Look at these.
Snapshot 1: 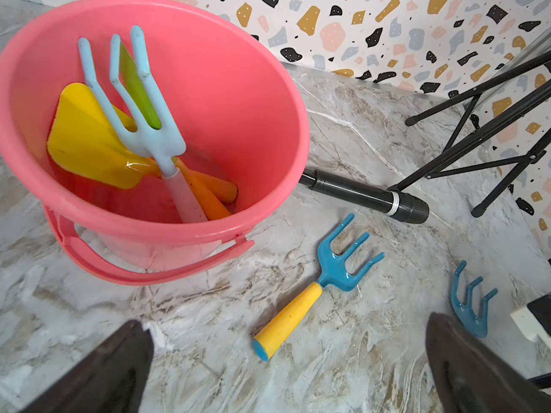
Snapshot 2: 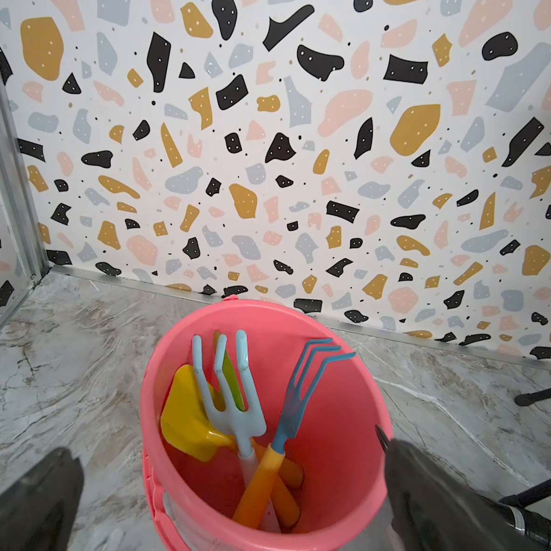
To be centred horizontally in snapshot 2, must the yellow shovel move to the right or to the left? right
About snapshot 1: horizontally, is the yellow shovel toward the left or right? left
